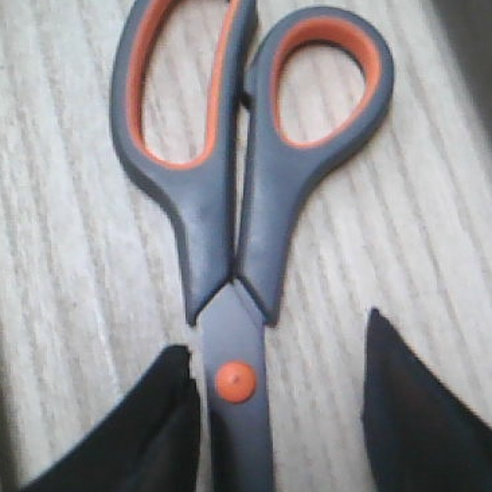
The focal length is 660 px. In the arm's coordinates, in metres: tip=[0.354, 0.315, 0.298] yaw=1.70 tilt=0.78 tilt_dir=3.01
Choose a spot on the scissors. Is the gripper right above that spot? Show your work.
Scissors: pixel (207, 200)
Going straight down, the gripper lands at: (238, 417)
Gap right in the image ~ -0.009 m
Gap up in the image ~ 0.054 m
Image right, in the arm's axes = (cos(yaw), sin(yaw)) = (cos(1.70), sin(1.70)) = (-0.129, 0.992)
Image up, in the arm's axes = (-sin(yaw), cos(yaw)) = (-0.992, -0.129)
Move = gap right * image right + gap up * image up = -0.009 * (-0.129, 0.992) + 0.054 * (-0.992, -0.129) = (-0.052, -0.016) m
New position = tip + move = (0.354, 0.315) + (-0.052, -0.016) = (0.302, 0.299) m
Distance to move = sqrt((-0.052)**2 + (-0.016)**2) = 0.054 m
Lined up (within 0.02 m)? 0.054 >= 0.02, so no
